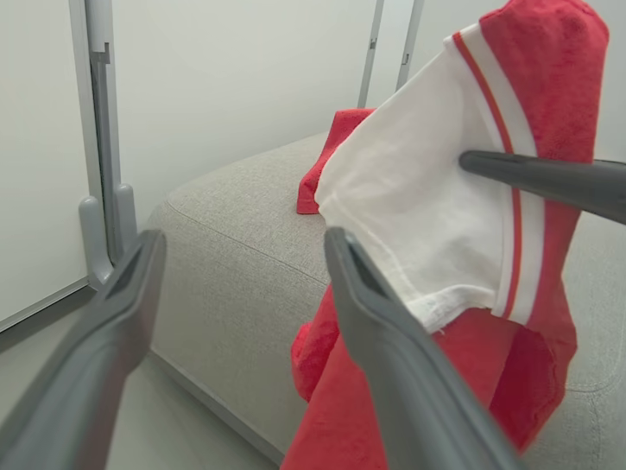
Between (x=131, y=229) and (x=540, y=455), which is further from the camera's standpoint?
(x=131, y=229)

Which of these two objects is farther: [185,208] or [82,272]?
[82,272]

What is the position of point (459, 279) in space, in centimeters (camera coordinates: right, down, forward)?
(7.6, 2.3, 23.4)

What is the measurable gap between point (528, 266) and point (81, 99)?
0.676 m

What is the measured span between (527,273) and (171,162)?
2.564 feet

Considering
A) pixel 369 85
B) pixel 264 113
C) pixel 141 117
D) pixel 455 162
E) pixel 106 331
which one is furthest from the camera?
pixel 369 85

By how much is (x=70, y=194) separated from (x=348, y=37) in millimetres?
973

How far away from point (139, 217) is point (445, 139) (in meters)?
0.747

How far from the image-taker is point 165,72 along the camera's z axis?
2.497ft

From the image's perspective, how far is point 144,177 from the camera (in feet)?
2.685

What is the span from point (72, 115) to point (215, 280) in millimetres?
402

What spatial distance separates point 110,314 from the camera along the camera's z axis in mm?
76

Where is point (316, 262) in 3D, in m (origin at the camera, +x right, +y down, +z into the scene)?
(0.003, 0.027, 0.435)

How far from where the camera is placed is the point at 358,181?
0.803ft

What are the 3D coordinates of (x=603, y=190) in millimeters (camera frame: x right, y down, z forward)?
(120, -19, 187)

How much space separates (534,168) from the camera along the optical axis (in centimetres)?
20.2

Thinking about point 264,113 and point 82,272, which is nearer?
point 82,272

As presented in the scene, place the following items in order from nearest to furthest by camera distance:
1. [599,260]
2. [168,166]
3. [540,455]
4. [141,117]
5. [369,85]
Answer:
[540,455]
[599,260]
[141,117]
[168,166]
[369,85]

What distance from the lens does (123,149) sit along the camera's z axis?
747 millimetres

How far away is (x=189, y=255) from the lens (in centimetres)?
49.3

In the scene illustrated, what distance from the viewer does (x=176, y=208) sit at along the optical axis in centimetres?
53.3

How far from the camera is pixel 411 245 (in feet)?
0.786

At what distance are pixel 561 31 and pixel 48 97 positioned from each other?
655 mm
